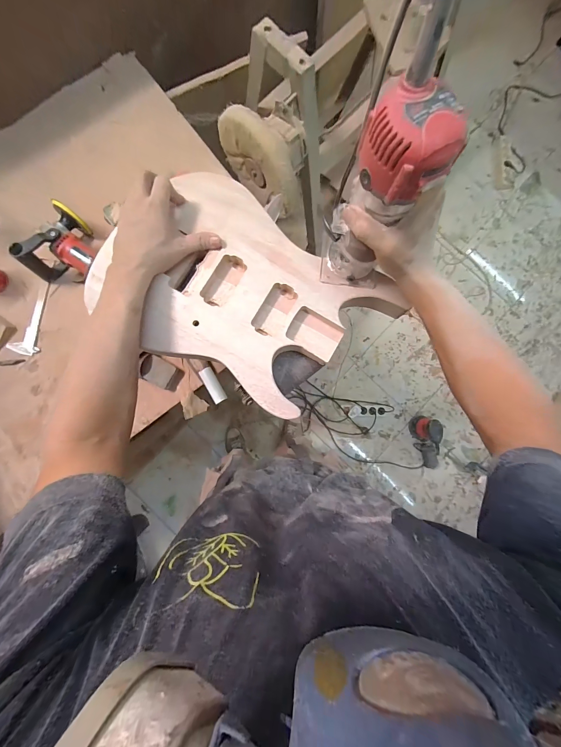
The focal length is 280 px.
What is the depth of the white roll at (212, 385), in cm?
71.4
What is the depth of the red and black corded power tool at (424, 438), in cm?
139.2
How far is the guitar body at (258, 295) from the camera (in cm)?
42.3
